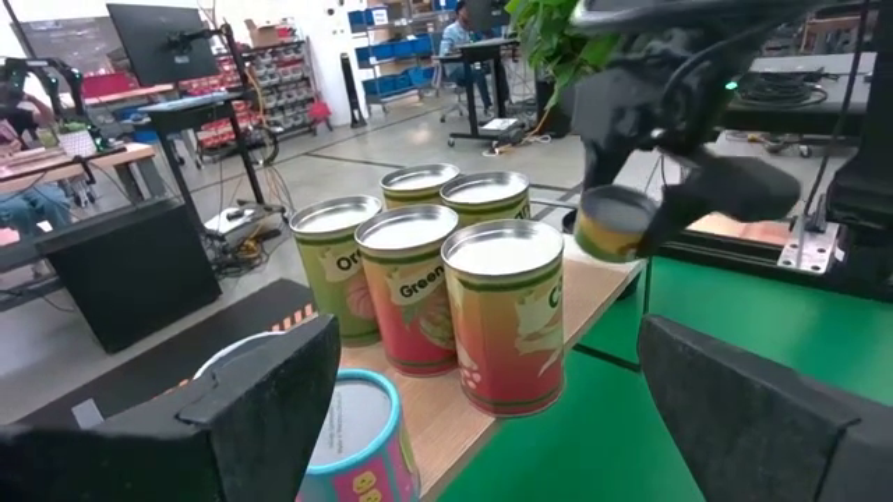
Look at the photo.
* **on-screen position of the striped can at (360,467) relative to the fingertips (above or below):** below
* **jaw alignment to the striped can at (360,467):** 47 mm to the left, then 90 mm down
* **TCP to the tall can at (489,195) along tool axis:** 223 mm
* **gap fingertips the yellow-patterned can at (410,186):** 273 mm
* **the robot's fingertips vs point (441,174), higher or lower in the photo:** lower
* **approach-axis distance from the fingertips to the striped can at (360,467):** 48 mm
